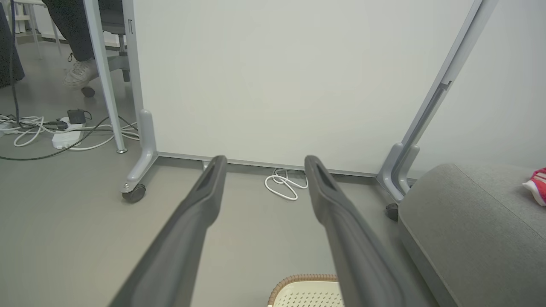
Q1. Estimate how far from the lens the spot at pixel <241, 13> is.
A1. Approximately 56.3 cm.

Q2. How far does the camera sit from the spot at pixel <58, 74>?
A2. About 144.6 cm.

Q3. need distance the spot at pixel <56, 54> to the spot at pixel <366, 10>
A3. About 260.4 cm apart.

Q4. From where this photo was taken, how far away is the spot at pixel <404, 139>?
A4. Its depth is about 81.2 cm.

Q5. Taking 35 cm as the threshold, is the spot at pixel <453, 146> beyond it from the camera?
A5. yes

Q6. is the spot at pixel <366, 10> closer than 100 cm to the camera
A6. yes

